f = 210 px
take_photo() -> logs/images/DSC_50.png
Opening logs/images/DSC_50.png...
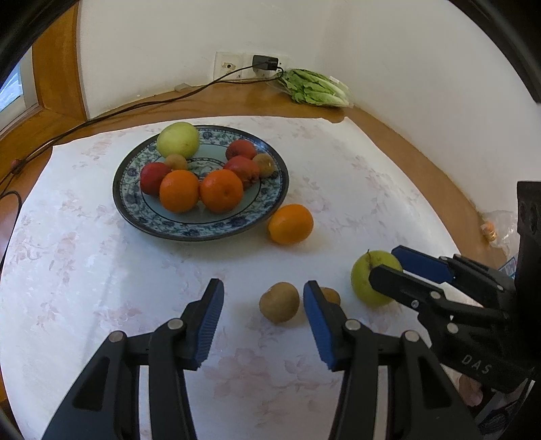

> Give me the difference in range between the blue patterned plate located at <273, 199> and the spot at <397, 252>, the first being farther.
~1.5 in
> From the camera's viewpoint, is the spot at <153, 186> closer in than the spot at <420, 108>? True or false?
true
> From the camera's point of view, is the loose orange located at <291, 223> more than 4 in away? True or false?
true
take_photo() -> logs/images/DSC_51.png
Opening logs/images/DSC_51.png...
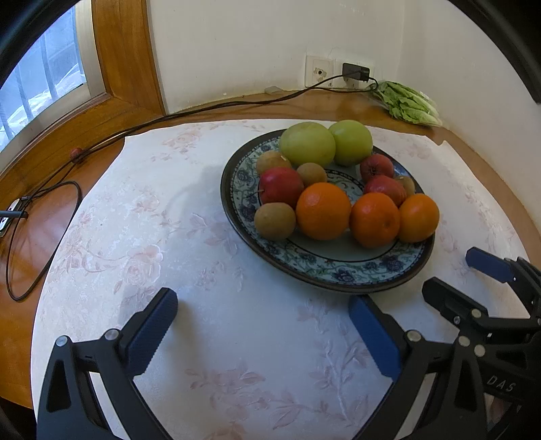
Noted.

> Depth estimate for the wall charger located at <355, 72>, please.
~14.1 in
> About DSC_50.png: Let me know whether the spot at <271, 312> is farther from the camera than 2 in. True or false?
true
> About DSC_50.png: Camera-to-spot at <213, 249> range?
~6.2 in
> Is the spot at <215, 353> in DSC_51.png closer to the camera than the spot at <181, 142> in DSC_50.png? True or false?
true
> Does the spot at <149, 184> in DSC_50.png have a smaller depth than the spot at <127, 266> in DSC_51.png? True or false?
false
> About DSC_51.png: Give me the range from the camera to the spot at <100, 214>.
~6.1 in
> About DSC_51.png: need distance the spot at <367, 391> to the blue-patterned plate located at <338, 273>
~2.9 in
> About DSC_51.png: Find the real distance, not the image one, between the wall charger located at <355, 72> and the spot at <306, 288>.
~21.1 in
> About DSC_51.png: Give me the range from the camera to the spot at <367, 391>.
~3.0 in
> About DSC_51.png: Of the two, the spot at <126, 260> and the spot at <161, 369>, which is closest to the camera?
the spot at <161, 369>
